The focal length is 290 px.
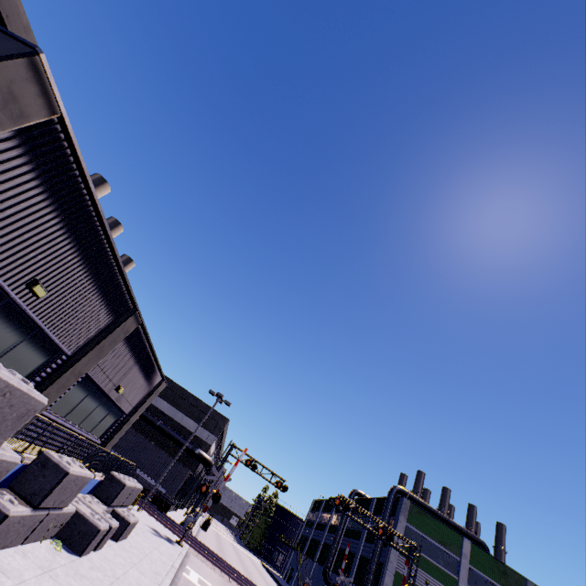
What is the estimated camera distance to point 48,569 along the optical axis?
7375 mm

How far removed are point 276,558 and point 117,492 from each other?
86032 millimetres

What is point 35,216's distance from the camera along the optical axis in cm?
625

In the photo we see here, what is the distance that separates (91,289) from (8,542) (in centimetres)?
631

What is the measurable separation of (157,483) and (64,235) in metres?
23.2

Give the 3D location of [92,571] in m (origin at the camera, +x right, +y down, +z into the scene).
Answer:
(-6.02, 8.36, 8.78)

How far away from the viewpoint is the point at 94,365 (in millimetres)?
10922

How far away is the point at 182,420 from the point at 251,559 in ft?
127

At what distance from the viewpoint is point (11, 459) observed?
550cm

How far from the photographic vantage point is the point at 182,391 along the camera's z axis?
1483 inches

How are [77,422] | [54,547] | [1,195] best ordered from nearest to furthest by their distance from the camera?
[1,195], [54,547], [77,422]

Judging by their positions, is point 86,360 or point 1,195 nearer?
point 1,195

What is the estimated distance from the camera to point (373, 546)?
36.9 m

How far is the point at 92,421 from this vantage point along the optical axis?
13242mm

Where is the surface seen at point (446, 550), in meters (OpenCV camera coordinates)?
(17.91, 30.10, 34.22)

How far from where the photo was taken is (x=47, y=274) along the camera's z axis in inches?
284

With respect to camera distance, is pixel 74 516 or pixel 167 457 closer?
pixel 74 516

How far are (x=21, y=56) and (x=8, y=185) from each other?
222 cm

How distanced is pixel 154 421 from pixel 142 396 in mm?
21317

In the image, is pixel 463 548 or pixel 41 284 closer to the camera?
pixel 41 284

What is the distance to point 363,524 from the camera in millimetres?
24844

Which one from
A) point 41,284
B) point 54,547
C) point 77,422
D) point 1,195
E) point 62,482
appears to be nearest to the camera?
point 1,195

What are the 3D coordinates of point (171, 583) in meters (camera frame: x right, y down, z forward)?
(-5.51, 13.21, 13.31)
